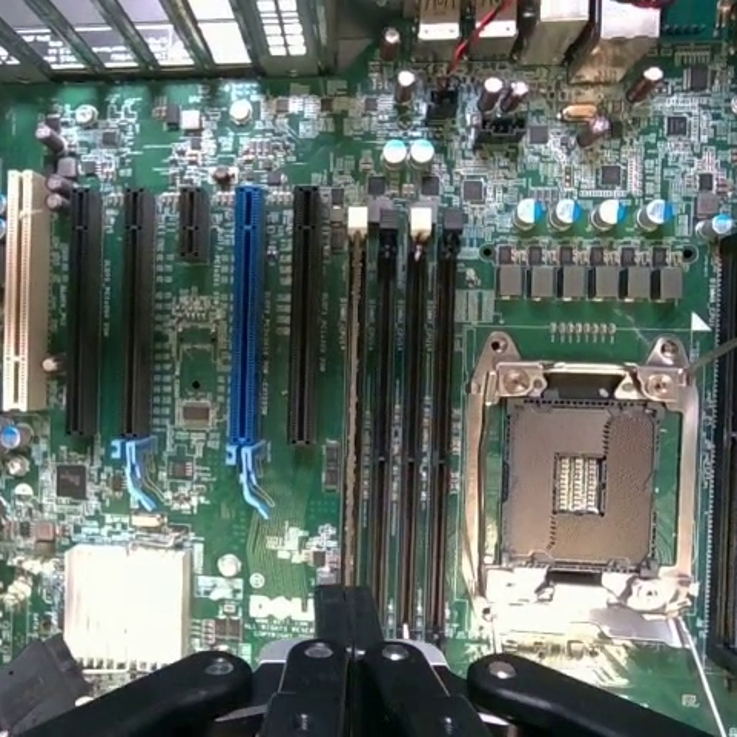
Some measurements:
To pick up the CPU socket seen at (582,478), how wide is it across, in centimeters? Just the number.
7.7
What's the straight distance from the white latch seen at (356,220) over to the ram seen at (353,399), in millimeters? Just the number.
59
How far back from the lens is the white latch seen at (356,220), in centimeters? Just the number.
19.8
